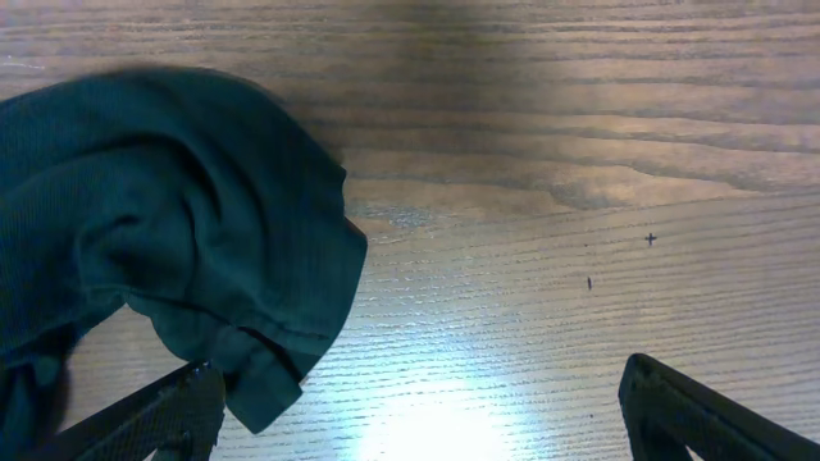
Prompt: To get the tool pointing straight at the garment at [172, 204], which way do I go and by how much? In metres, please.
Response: Shift 0.096 metres to the left and 0.009 metres up.

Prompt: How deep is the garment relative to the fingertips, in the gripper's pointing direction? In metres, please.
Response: 0.083 metres more.

